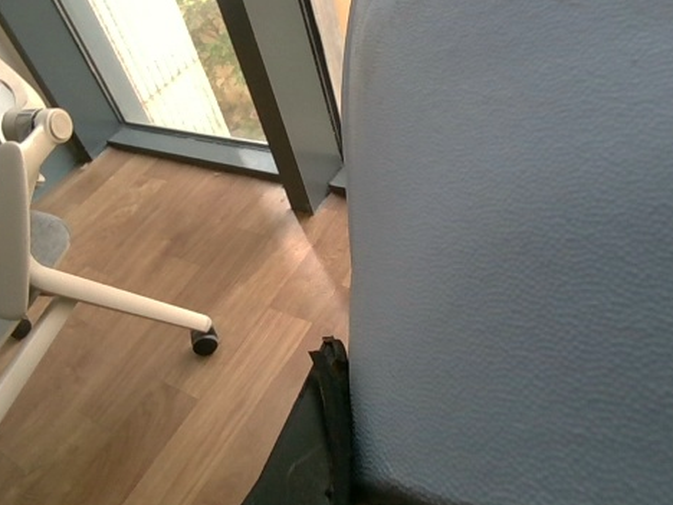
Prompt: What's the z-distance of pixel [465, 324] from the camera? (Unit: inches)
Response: 2.7 inches

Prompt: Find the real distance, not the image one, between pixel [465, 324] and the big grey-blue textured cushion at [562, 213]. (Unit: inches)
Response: 0.6 inches

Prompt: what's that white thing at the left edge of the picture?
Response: an office chair

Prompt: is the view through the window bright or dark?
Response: bright, a bit washed out

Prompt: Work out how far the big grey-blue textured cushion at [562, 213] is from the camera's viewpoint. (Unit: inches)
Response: 2.5 inches

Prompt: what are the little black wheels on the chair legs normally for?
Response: rolling the chair around

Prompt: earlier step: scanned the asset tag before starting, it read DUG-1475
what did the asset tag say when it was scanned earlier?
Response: the asset tag read DUG-1475.

